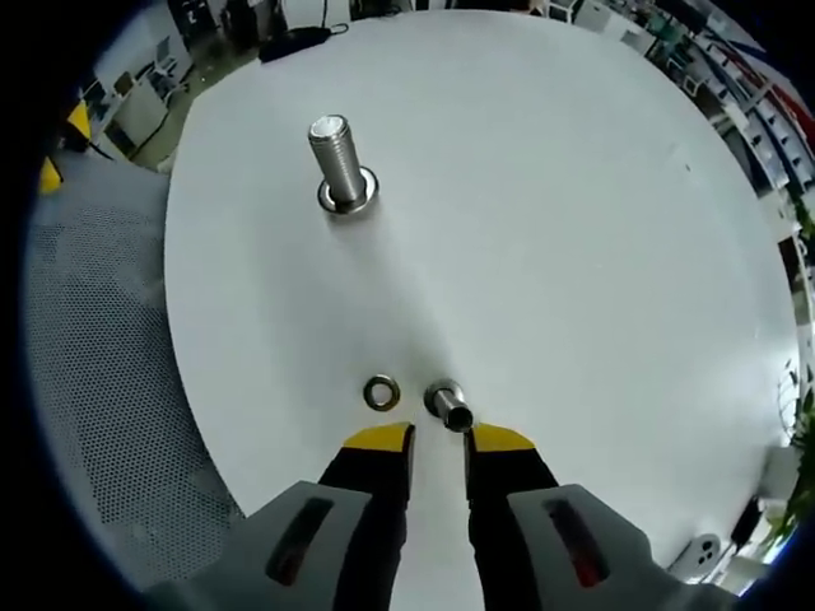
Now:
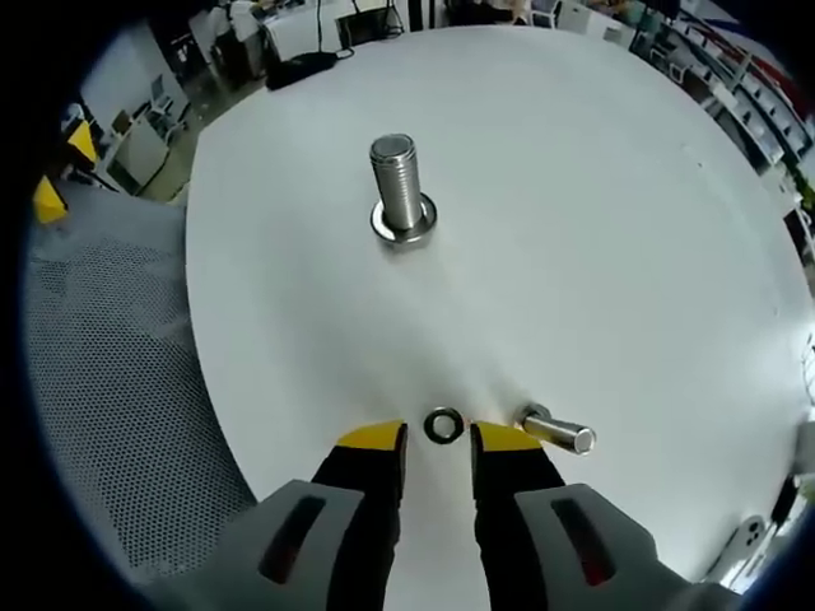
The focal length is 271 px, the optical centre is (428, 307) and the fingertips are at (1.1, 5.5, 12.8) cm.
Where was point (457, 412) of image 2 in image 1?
[395, 382]
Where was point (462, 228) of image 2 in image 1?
[409, 204]
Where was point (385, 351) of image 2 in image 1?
[325, 317]
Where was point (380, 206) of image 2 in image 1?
[326, 180]
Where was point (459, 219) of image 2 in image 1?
[407, 195]
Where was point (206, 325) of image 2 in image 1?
[180, 294]
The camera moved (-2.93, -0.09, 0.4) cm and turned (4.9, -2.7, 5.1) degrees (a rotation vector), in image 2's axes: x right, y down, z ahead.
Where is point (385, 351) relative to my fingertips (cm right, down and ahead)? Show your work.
Match in image 1: (325, 317)
Lens distortion: too large to triangulate
Depth by eye: about 13.4 cm
Right of the camera = (x - centre x) * depth / focal length = (385 - 428) * 13.4 / 271 = -2.1 cm
Down from the camera = (y - centre y) * depth / focal length = (351 - 307) * 13.4 / 271 = 2.2 cm
From the fingertips = (right, down, depth) - fingertips = (-2.1, 2.2, 13.4) - (1.1, 5.5, 12.8) = (-3.2, -3.3, 0.6) cm
Would the fingertips close on that exact spot? no
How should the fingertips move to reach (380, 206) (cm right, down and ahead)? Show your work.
Match in image 1: (326, 180)
Lens distortion: too large to triangulate
Depth by eye: about 14.2 cm
Right of the camera: about -2.7 cm
Down from the camera: about -5.6 cm
From the fingertips = (right, down, depth) - fingertips = (-2.7, -5.6, 14.2) - (1.1, 5.5, 12.8) = (-3.8, -11.1, 1.4) cm
Would the fingertips close on that exact spot? no
